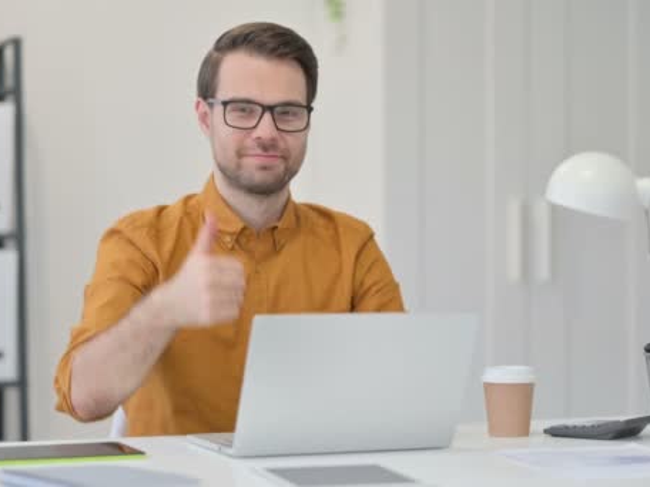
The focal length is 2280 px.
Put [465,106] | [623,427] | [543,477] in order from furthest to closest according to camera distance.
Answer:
[465,106], [623,427], [543,477]

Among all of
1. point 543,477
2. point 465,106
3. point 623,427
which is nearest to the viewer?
point 543,477

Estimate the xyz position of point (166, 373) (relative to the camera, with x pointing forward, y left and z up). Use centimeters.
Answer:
(382, 27, -22)

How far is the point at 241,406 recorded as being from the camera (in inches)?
115

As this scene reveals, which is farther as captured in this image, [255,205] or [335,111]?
[335,111]

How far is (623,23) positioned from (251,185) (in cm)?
251

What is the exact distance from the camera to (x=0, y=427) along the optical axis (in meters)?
6.29

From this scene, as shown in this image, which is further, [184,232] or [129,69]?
[129,69]

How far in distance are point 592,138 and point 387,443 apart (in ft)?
10.3

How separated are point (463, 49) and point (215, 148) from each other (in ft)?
6.98

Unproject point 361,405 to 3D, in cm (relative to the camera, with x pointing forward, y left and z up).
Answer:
(305, -5, -22)

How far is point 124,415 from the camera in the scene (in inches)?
153

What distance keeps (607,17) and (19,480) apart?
12.4ft

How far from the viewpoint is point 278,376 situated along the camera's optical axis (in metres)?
2.90

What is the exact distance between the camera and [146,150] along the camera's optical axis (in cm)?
661

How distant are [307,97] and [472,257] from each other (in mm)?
2032

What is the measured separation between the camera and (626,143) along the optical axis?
620 centimetres

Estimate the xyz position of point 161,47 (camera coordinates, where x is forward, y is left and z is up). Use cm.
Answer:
(662, 47, 57)

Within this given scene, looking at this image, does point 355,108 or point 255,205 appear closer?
point 255,205

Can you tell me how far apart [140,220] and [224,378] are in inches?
12.3

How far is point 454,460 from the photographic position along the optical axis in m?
3.04

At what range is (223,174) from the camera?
3961mm

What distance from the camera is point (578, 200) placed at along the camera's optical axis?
3.46 m
